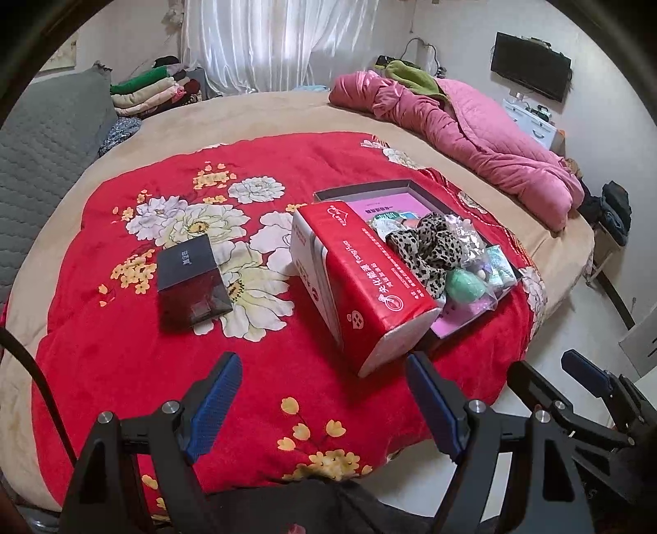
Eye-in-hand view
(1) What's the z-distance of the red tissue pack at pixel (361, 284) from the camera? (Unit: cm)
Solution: 21.1cm
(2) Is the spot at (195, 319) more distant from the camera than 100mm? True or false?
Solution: true
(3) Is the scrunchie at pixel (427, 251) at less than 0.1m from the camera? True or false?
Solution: false
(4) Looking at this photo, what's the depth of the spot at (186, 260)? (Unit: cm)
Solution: 25.5cm
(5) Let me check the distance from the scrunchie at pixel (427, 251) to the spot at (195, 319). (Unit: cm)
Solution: 28.3cm
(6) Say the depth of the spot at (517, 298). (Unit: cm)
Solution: 33.1cm
